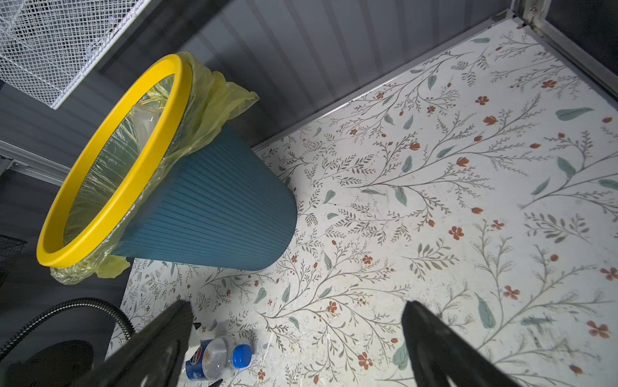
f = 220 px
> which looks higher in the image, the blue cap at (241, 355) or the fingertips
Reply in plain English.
In the image, the fingertips appear higher than the blue cap at (241, 355).
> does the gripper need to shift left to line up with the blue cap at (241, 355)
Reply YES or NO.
YES
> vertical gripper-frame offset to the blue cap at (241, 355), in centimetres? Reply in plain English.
Estimate: 30.1 centimetres down.
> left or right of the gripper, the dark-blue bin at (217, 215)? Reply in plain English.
The answer is left.
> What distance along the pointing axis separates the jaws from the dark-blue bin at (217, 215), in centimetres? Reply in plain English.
17.9 centimetres.
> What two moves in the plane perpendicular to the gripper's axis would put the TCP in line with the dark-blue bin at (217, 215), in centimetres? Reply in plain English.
Move the gripper 10.2 centimetres left and 6.9 centimetres down.
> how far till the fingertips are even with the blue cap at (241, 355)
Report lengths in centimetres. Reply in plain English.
I'd say 14.3 centimetres.
